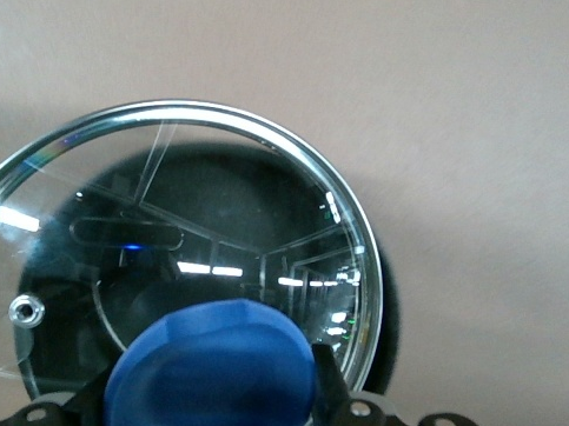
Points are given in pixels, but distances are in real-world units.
For the log: distance between the spot at (362, 234) and the spot at (46, 101)?

19.0 cm or so.

depth of the spot at (46, 101)

Approximately 25.1 cm.

Can you tell me whether the spot at (200, 198) or the spot at (362, 234) is closer to the camera?

Going with the spot at (362, 234).

Let me know the depth of the spot at (429, 132).

Maybe 27.6 cm.

How far from the spot at (200, 198) is the spot at (61, 218)?

Estimated: 7.7 cm.

What's the range from the camera to the spot at (61, 218)?

Around 24.4 cm.

How far does the spot at (178, 73) sit from the spot at (429, 132)?

Somewhere around 15.1 cm.

How far into the scene is the spot at (178, 73), counting from the camera?

Close to 25.6 cm.

